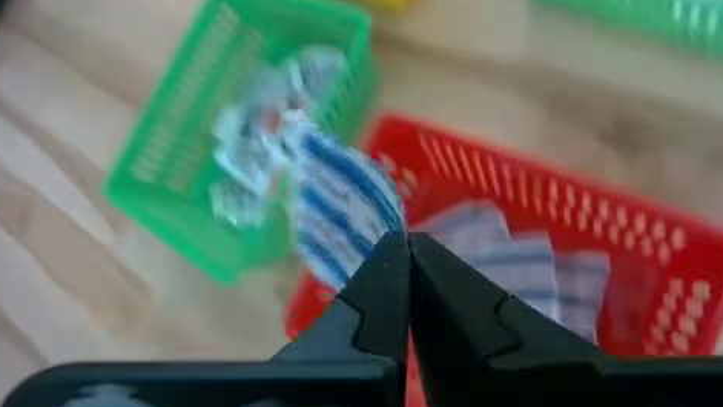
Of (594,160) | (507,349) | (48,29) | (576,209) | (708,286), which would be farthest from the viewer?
(48,29)

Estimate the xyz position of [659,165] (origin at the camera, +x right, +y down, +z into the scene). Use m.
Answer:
(0.143, -0.019, 0.236)

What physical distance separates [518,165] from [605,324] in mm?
86

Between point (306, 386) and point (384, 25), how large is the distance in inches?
11.81

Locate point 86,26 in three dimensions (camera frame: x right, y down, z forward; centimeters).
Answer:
(-24.0, -15.4, 42.8)

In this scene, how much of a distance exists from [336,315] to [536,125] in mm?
221

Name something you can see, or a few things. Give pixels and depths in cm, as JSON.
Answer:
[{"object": "red tray", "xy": [679, 291], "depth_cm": 20.2}]

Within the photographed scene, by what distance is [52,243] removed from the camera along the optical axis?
38.6cm

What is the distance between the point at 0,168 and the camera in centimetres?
43.2

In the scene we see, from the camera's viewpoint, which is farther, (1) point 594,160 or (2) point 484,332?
(1) point 594,160

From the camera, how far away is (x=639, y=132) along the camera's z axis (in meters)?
0.242

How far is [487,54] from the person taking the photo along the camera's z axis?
279 mm

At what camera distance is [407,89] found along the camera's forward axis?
29.3 centimetres

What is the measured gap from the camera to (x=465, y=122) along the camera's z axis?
0.275 meters

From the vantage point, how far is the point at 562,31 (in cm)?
26.9

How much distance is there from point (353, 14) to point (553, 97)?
114 millimetres

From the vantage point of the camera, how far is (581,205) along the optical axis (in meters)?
0.211

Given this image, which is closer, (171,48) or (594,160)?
(594,160)
